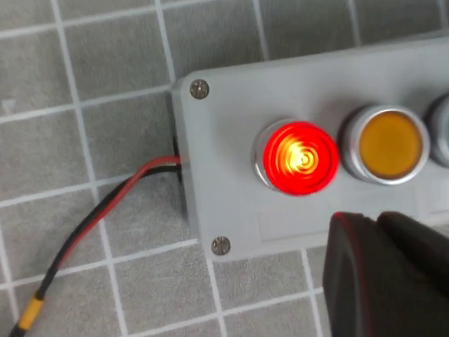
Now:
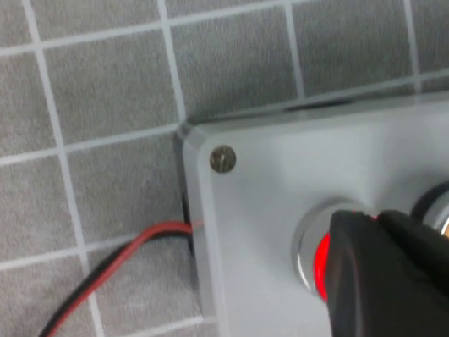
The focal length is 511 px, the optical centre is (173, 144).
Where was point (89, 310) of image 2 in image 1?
[99, 234]
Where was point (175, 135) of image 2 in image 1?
[167, 93]
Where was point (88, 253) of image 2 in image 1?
[98, 187]
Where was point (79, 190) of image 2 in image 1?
[91, 137]
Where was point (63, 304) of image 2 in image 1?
[79, 229]
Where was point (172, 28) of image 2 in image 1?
[164, 10]
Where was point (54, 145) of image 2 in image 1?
[71, 101]
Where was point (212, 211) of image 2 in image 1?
[192, 126]
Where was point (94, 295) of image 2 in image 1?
[103, 221]
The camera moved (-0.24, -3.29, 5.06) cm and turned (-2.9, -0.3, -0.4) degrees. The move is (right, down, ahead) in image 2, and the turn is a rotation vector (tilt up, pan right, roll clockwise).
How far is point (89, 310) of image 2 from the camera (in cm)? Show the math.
Match in image 1: (99, 234)
Lens distortion: small
With the camera's turn undone = (99, 234) rotated by (2.9, 0.3, 0.4) degrees = (102, 207)
Shift in y = 207 - 310 = -103 px
Pixels from centre = 207 - 144 = 63 px
Depth = (focal length × move down - pixels from centre × move ahead) / shift = (511 × (-3.29) - 63 × 5.06) / (-103) = (-1681.19 - 318.78) / (-103) = -1999.97 / (-103) = 19.4 cm
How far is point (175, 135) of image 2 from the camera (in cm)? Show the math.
Match in image 1: (167, 93)
Lens distortion: small
With the camera's turn undone = (167, 93) rotated by (2.9, 0.3, 0.4) degrees = (170, 67)
Shift in y = 67 - 135 = -68 px
Pixels from centre = 67 - 144 = -77 px
Depth = (focal length × move down - pixels from centre × move ahead) / shift = (511 × (-3.29) - (-77) × 5.06) / (-68) = (-1681.19 - (-389.62)) / (-68) = -1291.57 / (-68) = 19.0 cm
